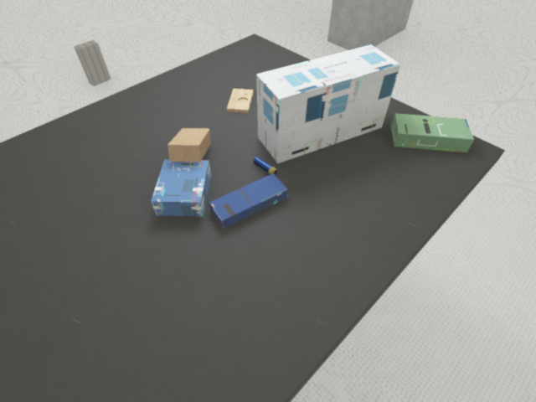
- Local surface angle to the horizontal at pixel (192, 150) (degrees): 68°
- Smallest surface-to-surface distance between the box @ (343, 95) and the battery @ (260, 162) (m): 0.019 m
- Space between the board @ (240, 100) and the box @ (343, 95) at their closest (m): 0.087 m
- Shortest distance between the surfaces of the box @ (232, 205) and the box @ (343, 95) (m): 0.048 m
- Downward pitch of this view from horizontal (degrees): 49°
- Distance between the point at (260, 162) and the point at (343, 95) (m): 0.189 m
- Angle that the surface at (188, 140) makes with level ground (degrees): 22°
